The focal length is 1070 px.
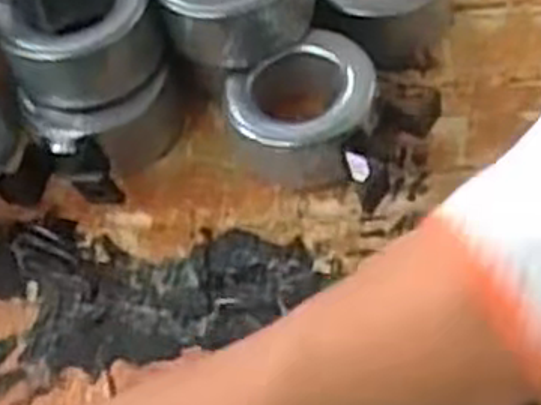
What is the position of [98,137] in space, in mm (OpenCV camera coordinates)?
(-78, -29, 504)

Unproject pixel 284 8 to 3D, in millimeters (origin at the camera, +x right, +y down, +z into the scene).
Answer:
(7, -87, 485)

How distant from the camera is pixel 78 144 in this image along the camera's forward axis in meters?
0.49

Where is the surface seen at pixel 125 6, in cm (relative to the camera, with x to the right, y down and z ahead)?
(-6.2, -8.5, 48.4)

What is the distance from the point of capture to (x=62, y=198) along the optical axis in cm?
50.7

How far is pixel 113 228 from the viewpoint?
0.50 m

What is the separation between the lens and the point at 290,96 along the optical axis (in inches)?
20.10

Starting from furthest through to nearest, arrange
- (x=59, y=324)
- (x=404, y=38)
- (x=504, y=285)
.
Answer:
(x=404, y=38) → (x=59, y=324) → (x=504, y=285)

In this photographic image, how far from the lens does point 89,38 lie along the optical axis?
1.593ft

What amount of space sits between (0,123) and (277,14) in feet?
0.44

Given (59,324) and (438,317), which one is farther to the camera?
(59,324)

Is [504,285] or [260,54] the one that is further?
[260,54]

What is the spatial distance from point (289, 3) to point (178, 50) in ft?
0.19

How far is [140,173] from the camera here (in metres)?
0.51

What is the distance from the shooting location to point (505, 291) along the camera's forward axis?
209mm

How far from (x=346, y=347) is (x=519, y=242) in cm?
4.2

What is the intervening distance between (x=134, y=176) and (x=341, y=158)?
0.335 feet

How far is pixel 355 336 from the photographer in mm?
217

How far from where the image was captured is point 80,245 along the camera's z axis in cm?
49.4

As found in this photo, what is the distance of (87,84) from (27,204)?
0.06 meters

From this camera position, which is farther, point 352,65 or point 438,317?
point 352,65

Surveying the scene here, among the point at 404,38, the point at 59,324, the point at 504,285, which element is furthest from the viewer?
the point at 404,38

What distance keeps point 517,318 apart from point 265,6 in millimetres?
297
